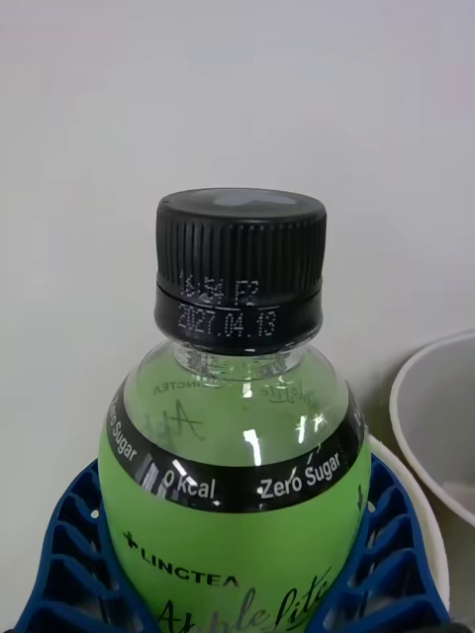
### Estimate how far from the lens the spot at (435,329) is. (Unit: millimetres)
Looks like 371mm.

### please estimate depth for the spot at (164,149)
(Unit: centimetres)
The depth is 25.8cm.

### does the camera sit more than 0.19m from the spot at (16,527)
Yes.

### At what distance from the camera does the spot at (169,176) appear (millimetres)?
Roughly 264mm from the viewpoint.

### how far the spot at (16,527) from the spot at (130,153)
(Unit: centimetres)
Approximately 32.1cm.

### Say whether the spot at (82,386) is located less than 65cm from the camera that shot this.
Yes.

